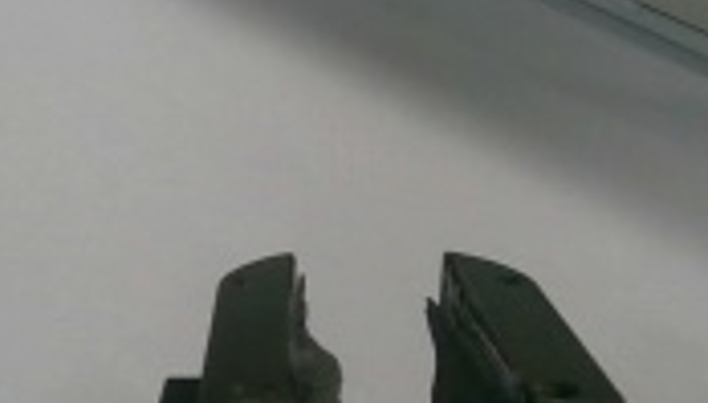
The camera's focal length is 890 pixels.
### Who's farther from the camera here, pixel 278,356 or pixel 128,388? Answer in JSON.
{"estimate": "pixel 128,388"}

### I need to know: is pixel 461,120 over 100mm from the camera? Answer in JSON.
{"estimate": true}

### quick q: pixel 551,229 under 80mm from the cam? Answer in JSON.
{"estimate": false}

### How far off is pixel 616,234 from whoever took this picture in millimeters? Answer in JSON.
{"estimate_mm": 175}

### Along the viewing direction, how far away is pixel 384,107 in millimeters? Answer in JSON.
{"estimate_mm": 192}

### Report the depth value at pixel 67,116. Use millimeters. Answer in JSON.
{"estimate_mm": 194}

